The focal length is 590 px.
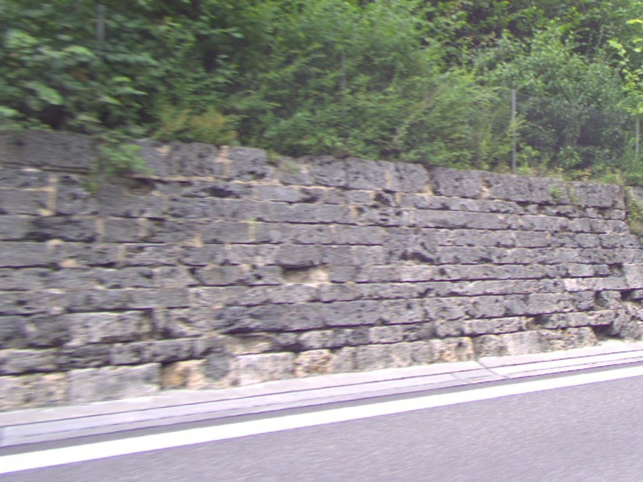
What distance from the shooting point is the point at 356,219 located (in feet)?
21.4

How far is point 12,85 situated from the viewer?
6.09 meters

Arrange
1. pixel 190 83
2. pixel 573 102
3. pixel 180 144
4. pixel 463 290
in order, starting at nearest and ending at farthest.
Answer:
pixel 180 144 < pixel 190 83 < pixel 463 290 < pixel 573 102

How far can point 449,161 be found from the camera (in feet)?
24.9

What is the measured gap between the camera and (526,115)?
884 cm

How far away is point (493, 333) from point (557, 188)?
7.77 feet

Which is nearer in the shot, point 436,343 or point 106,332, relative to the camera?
point 106,332

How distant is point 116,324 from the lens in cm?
542

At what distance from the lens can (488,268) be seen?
23.1 feet

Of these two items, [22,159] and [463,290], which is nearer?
[22,159]

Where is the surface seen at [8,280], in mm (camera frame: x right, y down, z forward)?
(-2497, 308, 5245)

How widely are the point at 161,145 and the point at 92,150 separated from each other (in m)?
0.59

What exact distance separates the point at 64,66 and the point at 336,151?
2.72 m

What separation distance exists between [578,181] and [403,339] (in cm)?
377

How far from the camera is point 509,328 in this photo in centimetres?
689

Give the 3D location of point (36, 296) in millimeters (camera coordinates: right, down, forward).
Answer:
(-2307, 440, 5285)

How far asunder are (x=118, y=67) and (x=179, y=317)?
2.43 metres

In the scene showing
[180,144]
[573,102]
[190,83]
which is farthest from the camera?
[573,102]

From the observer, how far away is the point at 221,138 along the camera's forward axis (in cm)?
622

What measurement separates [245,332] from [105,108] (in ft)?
7.94

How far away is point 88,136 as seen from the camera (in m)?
5.71

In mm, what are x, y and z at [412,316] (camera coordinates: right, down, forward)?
(1033, 817, 6520)

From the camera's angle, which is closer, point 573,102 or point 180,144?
point 180,144
